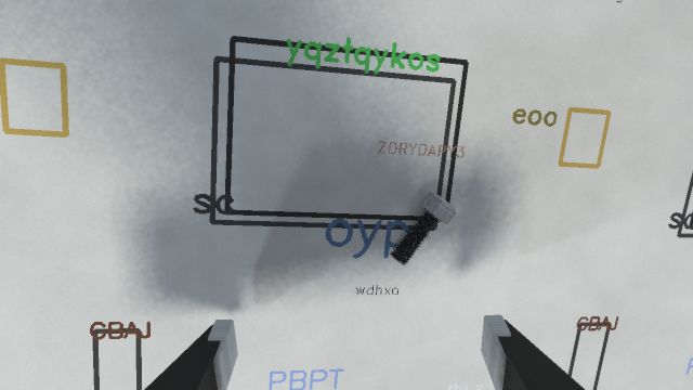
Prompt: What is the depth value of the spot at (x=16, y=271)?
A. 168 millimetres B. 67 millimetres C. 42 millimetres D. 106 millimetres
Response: A.

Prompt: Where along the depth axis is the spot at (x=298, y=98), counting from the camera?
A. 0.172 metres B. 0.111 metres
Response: A.

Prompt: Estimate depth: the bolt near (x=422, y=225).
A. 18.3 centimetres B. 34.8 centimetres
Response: A.

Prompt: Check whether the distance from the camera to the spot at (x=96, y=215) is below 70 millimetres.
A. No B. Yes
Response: A.

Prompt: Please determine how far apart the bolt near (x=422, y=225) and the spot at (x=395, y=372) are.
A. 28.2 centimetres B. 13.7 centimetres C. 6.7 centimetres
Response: C.

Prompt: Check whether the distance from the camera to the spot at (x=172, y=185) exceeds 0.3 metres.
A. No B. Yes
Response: A.

